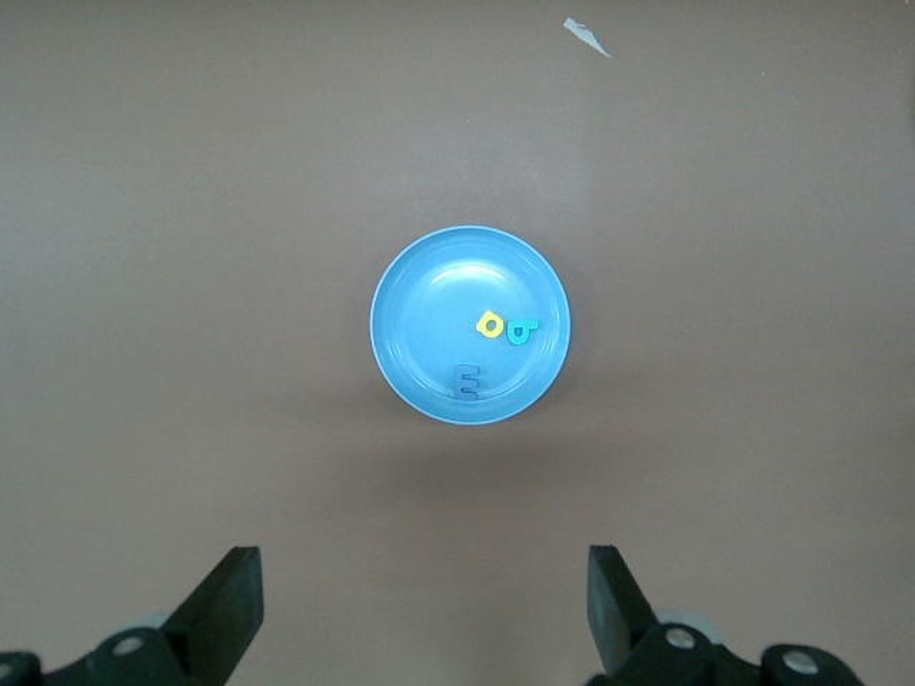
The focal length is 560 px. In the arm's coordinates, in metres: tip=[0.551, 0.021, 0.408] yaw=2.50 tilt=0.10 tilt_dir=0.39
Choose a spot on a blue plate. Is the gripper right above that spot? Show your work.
Blue plate: pixel (472, 322)
Going straight down, the gripper lands at: (473, 339)
Gap right in the picture ~ -0.001 m
Gap up in the picture ~ 0.018 m
Picture right, in the arm's axes = (cos(yaw), sin(yaw)) = (cos(2.50), sin(2.50)) = (-0.801, 0.598)
Picture up, in the arm's axes = (-sin(yaw), cos(yaw)) = (-0.598, -0.801)
Move = gap right * picture right + gap up * picture up = -0.001 * (-0.801, 0.598) + 0.018 * (-0.598, -0.801) = (-0.010, -0.015) m
New position = tip + move = (0.551, 0.021) + (-0.010, -0.015) = (0.541, 0.006) m
Length of the move = sqrt((-0.010)**2 + (-0.015)**2) = 0.018 m
Lined up (within 0.02 m)? 0.018 < 0.02, so yes
